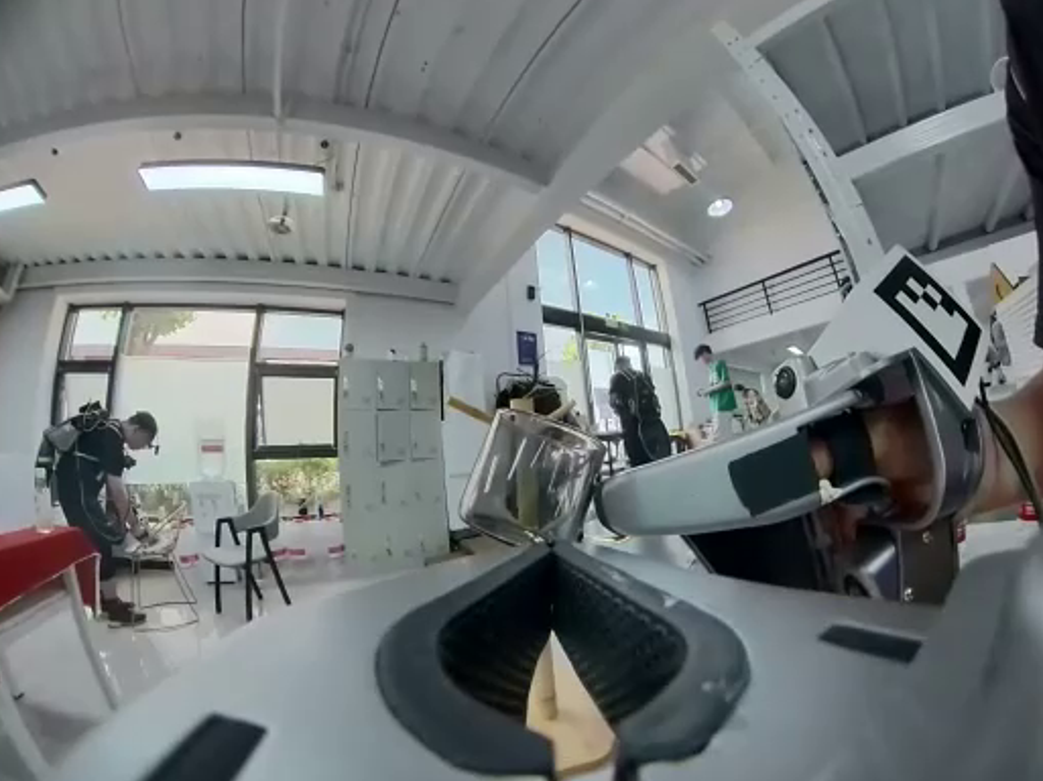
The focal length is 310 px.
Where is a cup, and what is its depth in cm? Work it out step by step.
Position in the image: (531, 474)
Opposite edges: (476, 463), (587, 500)
Span in the image = √((587 − 476)² + (500 − 463)²) = 117 px
True span ≈ 4.7 cm
Depth = focal length × true span ÷ span in the image = 310 × 4.7 ÷ 117 = 12.5 cm
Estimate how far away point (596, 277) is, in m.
5.476
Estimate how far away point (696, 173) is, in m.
4.301
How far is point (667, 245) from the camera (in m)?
6.124
